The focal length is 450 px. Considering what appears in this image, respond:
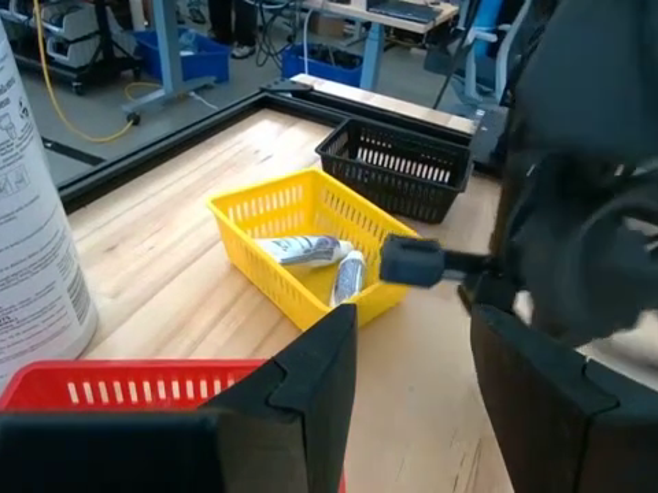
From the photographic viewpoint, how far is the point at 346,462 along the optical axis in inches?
10.08

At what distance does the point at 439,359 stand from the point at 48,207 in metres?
0.261

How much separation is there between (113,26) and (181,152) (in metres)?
2.708

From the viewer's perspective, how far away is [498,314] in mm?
94

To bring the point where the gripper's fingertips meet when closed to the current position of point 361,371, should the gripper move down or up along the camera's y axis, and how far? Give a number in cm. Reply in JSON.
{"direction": "down", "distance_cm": 6.7}

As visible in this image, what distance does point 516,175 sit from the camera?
0.227 meters

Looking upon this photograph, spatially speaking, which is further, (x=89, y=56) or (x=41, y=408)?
(x=89, y=56)

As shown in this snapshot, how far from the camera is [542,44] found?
0.149m

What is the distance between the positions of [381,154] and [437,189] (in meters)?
0.132

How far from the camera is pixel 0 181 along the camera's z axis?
0.217m

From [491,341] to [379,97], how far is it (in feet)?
2.335

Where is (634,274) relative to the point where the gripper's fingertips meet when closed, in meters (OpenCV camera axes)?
(0.102, -0.009, 0.060)

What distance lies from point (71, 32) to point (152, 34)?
1.523ft

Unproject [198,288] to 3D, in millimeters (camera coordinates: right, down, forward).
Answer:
(-101, 33, 359)

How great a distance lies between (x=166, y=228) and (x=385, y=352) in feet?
0.755

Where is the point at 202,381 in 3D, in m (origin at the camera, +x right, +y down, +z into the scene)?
(-0.066, 0.071, 0.241)

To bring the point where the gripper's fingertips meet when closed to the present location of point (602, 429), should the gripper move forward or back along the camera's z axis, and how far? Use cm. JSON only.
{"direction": "back", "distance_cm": 5.6}

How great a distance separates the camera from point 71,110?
2512 millimetres

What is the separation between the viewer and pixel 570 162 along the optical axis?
0.683ft

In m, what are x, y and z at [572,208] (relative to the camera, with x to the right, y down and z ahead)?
(0.121, -0.019, 0.209)

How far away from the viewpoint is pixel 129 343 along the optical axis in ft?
1.025

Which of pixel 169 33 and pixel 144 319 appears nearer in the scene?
pixel 144 319

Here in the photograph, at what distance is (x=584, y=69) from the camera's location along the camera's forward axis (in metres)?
0.145

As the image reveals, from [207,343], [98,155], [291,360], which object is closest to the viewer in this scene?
[291,360]

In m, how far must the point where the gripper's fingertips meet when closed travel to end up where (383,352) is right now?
0.222

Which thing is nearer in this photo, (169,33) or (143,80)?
(169,33)

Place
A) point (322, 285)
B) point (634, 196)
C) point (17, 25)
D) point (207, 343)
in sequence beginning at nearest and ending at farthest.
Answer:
point (634, 196) < point (207, 343) < point (322, 285) < point (17, 25)
